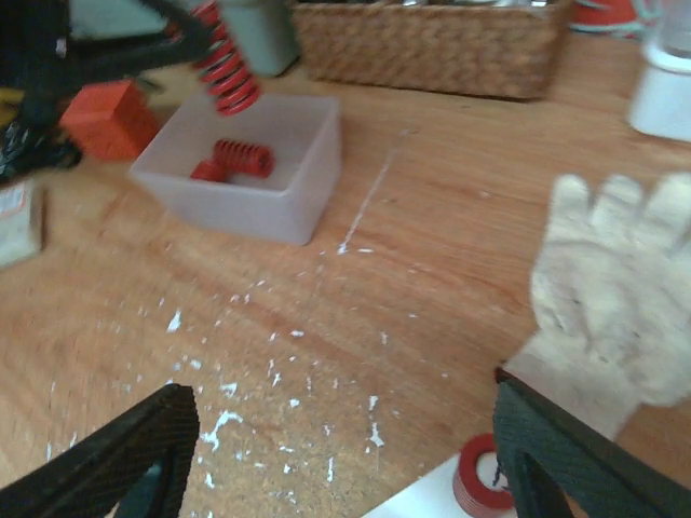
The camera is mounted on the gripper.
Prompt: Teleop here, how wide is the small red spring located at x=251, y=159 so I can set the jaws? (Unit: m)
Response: about 0.027 m

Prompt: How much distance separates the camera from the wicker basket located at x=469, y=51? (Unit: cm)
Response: about 37.4 cm

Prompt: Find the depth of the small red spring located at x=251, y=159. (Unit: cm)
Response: about 38.2 cm

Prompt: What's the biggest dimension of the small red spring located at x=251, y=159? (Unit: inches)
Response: about 2.2 in

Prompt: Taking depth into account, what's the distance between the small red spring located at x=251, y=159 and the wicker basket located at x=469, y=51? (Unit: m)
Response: about 0.219 m

